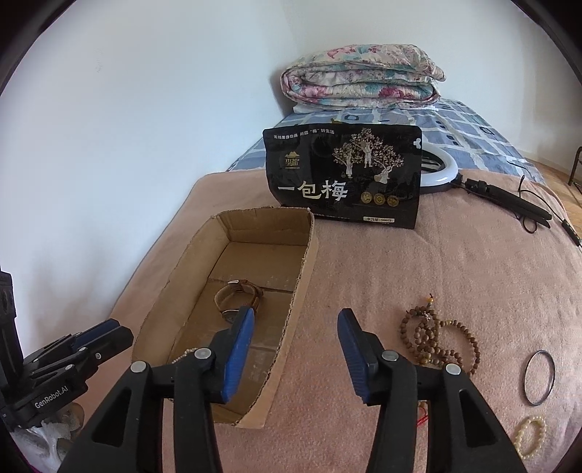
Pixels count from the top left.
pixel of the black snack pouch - column 346, row 178
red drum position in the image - Not in frame.
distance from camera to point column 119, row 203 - 35.9 cm.
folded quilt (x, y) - column 363, row 80
